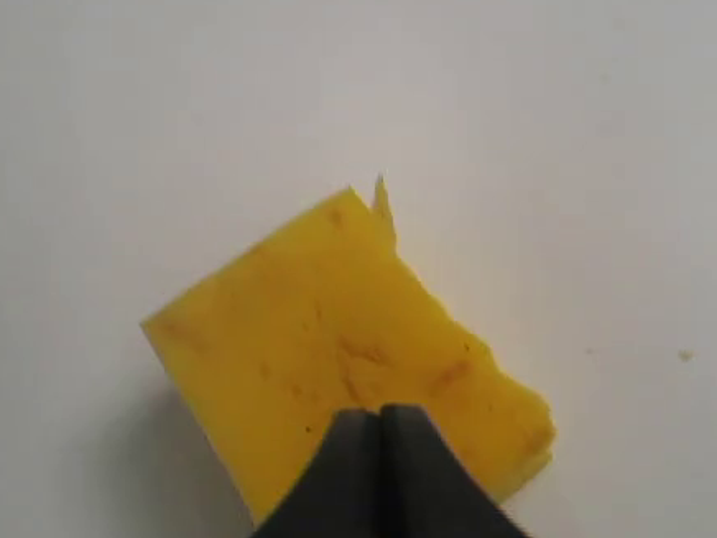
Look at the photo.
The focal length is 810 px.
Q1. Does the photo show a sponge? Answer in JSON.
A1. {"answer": true}

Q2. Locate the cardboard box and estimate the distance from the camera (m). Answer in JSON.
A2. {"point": null, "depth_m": null}

